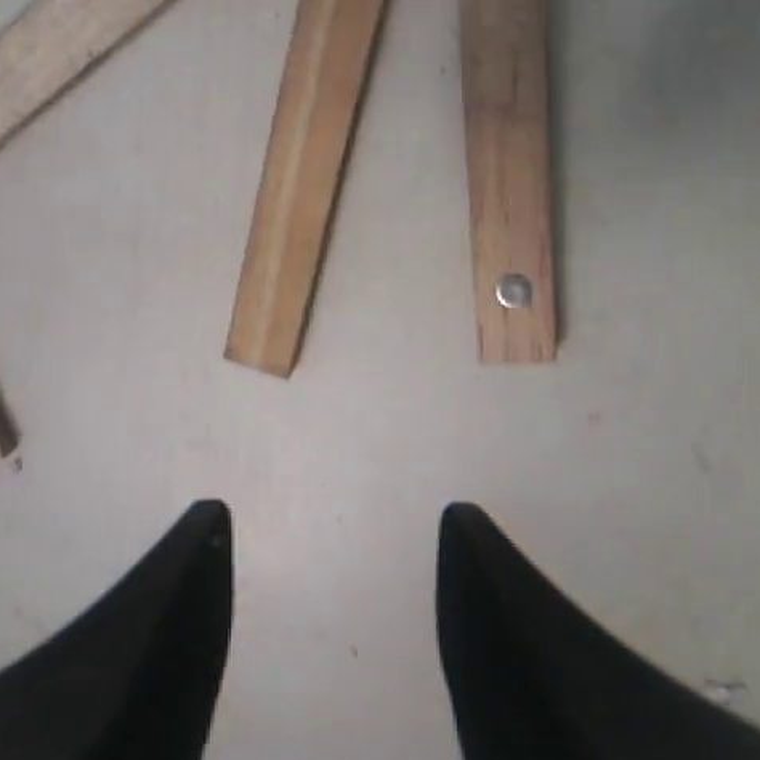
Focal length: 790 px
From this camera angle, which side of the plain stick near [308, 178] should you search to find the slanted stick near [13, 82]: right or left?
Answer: left
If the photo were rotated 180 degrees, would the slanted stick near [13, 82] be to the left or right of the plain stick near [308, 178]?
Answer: right
